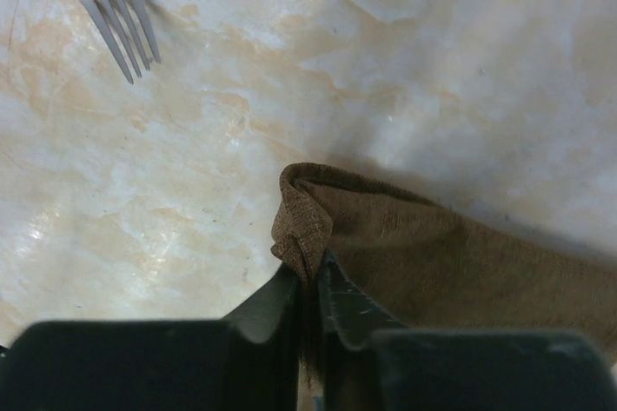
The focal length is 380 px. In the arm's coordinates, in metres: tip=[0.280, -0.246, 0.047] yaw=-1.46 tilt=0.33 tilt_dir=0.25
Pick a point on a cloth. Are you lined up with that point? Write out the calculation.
Cloth: at (456, 275)
Spot straight below the gripper: (314, 210)
Offset right in the image ≈ 0.072 m
Offset up in the image ≈ -0.032 m
Image right, in the arm's axes = (cos(yaw), sin(yaw)) = (cos(-1.46), sin(-1.46)) = (0.111, -0.994)
Image up, in the arm's axes = (-sin(yaw), cos(yaw)) = (0.994, 0.111)
Move = offset right × image right + offset up × image up = 0.072 × (0.111, -0.994) + (-0.032) × (0.994, 0.111) = (-0.024, -0.075) m
Target = tip + move = (0.280, -0.246) + (-0.024, -0.075) = (0.256, -0.321) m
Distance to move = √((-0.024)² + (-0.075)²) = 0.079 m
Lined up (within 0.02 m)? 0.079 ≥ 0.02, so no
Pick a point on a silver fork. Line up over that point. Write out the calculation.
Silver fork: at (100, 22)
Spot straight below the gripper: (314, 210)
Offset right in the image ≈ -0.082 m
Offset up in the image ≈ 0.081 m
Image right, in the arm's axes = (cos(yaw), sin(yaw)) = (cos(-1.46), sin(-1.46)) = (0.111, -0.994)
Image up, in the arm's axes = (-sin(yaw), cos(yaw)) = (0.994, 0.111)
Move = offset right × image right + offset up × image up = -0.082 × (0.111, -0.994) + 0.081 × (0.994, 0.111) = (0.071, 0.090) m
Target = tip + move = (0.280, -0.246) + (0.071, 0.090) = (0.351, -0.156) m
Distance to move = √(0.071² + 0.090²) = 0.115 m
Lined up to begin with (within 0.02 m)? 0.115 ≥ 0.02, so no
